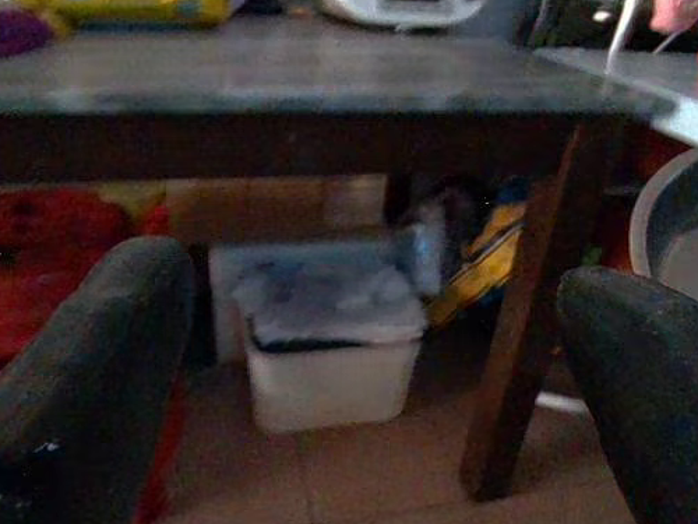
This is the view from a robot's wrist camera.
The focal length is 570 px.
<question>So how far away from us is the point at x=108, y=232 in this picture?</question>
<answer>Roughly 81.3 cm from the viewpoint.</answer>
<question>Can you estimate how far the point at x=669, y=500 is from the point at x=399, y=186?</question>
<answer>Straight line: 111.0 cm.</answer>
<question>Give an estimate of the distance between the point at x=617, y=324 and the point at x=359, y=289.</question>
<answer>That's roughly 93.3 cm.</answer>
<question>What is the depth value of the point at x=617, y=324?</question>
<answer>I'd estimate 8.5 cm.</answer>
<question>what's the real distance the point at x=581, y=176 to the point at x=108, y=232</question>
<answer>It comes to 63.6 cm.</answer>
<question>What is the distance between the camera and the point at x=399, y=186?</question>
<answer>Somewhere near 116.4 cm.</answer>
